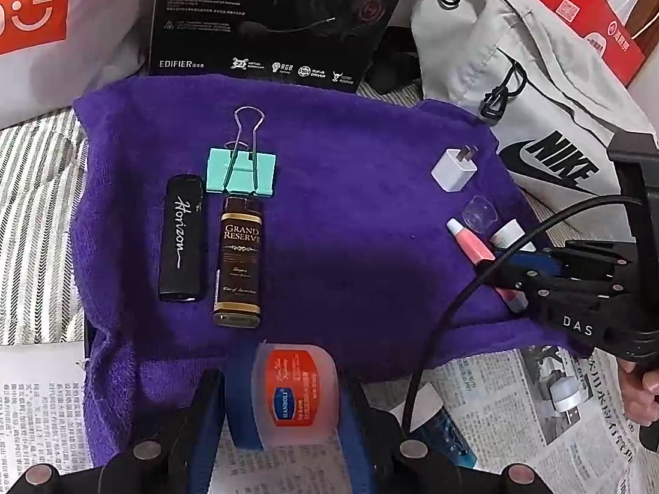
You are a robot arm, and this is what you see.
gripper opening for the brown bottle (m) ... 0.022
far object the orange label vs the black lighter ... black lighter
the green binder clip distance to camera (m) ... 0.217
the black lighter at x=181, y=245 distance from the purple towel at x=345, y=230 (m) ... 0.105
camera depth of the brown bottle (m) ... 0.186
